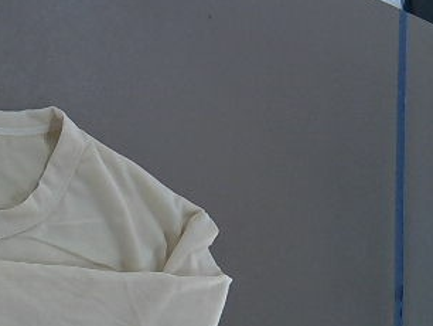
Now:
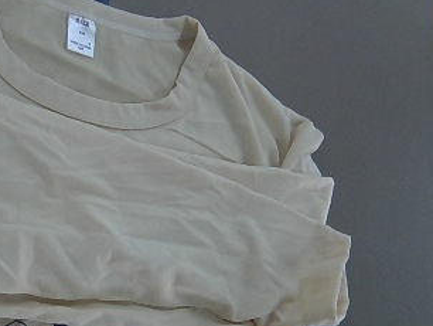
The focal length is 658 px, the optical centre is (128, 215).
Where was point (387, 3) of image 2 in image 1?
[326, 55]
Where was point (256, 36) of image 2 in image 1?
[149, 115]
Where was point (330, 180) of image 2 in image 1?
[224, 278]
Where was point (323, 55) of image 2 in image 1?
[235, 128]
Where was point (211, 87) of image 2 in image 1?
[83, 183]
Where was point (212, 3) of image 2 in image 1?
[94, 84]
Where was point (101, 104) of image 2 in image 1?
out of view
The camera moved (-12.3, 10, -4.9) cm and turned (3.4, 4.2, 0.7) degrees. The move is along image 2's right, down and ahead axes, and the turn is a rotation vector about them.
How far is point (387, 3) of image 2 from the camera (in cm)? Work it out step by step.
In image 1: (326, 55)
Lens distortion: small
Without the rotation = (326, 55) rotated by (-3.4, -4.2, -0.7) degrees = (271, 96)
Parallax in x = 271 − 387 = -116 px
Pixels from centre = 271 − 128 = 143 px
Depth = (focal length × move right − pixels from centre × move ahead) / parallax = (658 × (-12.3) − 143 × (-4.9)) / (-116) = (-8093.4 − (-700.7)) / (-116) = -7392.7 / (-116) = 63.7 cm
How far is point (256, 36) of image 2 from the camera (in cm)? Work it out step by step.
In image 1: (149, 115)
Lens distortion: small
Without the rotation = (149, 115) rotated by (-3.4, -4.2, -0.7) degrees = (100, 155)
Parallax in x = 100 − 256 = -156 px
Pixels from centre = 100 − 128 = -28 px
Depth = (focal length × move right − pixels from centre × move ahead) / parallax = (658 × (-12.3) − (-28) × (-4.9)) / (-156) = (-8093.4 − 137.2) / (-156) = -8230.6 / (-156) = 52.8 cm
